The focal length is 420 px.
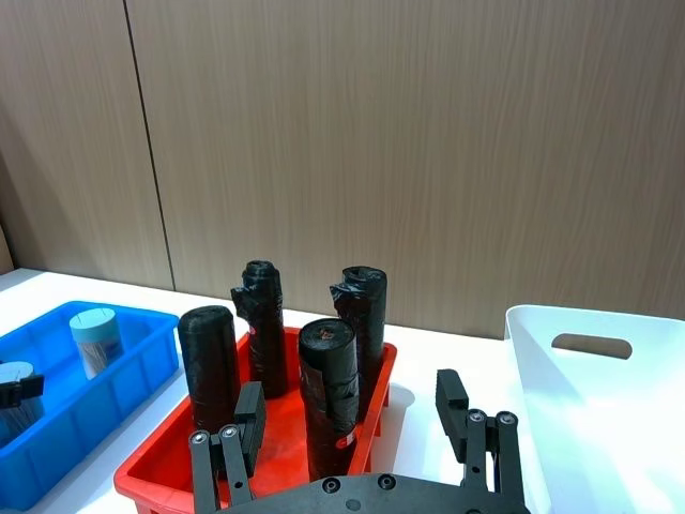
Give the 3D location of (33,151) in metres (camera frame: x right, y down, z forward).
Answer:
(-0.556, -0.193, 0.757)

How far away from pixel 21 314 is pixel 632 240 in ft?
3.00

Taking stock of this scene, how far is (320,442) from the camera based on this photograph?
0.33 meters

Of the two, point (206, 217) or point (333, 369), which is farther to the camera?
point (206, 217)

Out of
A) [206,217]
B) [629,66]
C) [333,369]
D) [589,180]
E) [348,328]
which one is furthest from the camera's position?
[206,217]

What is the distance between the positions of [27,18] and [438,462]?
0.86 meters

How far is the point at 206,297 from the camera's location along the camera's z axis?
75.6cm

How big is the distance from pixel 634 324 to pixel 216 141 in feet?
1.93

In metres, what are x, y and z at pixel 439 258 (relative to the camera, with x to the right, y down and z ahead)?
(0.139, 0.001, 0.592)

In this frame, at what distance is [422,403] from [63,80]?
74.2cm

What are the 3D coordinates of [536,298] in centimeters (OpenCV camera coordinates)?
(26.6, 5.5, 56.9)

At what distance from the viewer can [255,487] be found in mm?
382

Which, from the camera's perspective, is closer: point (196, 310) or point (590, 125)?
point (196, 310)

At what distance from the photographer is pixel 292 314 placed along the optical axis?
0.69 metres

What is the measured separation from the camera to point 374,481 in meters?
0.10

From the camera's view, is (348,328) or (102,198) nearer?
(348,328)

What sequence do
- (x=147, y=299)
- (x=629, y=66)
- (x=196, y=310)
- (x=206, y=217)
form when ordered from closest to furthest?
(x=196, y=310)
(x=629, y=66)
(x=206, y=217)
(x=147, y=299)

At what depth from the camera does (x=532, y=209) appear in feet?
1.73

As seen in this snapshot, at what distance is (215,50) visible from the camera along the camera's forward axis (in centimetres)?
59.0

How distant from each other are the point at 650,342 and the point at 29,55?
0.96 m

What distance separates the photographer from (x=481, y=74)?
0.49 m

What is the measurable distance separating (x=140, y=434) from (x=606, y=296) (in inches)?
22.85

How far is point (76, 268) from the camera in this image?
0.83 m
